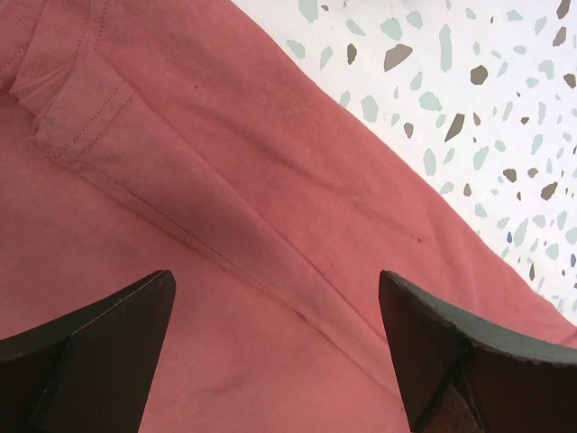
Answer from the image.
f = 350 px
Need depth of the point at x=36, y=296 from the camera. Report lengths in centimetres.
Roughly 17.7 cm from the viewpoint.

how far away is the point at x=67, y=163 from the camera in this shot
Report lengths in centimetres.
Looks like 17.3 cm.

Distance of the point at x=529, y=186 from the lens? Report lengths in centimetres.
The depth is 31.5 cm.

